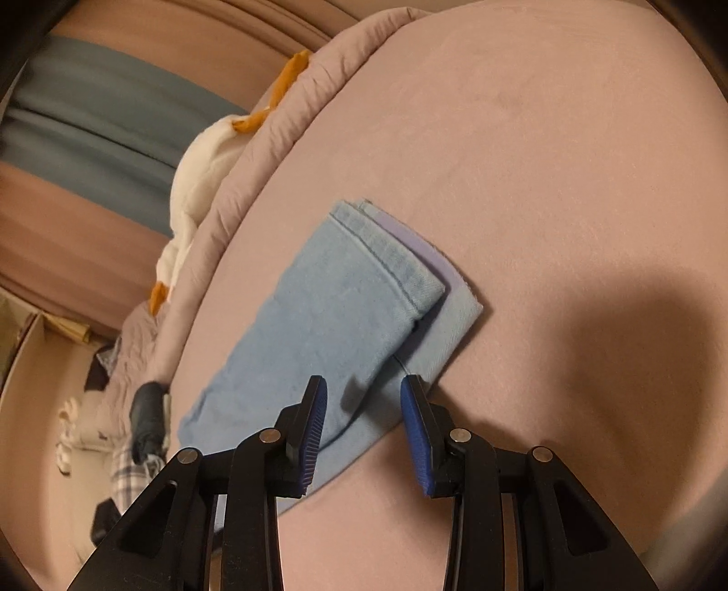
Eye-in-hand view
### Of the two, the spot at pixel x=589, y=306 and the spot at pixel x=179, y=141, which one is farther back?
The spot at pixel x=179, y=141

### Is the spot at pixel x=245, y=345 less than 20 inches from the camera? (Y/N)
Y

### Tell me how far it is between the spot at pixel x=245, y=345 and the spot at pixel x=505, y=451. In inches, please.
8.8 inches

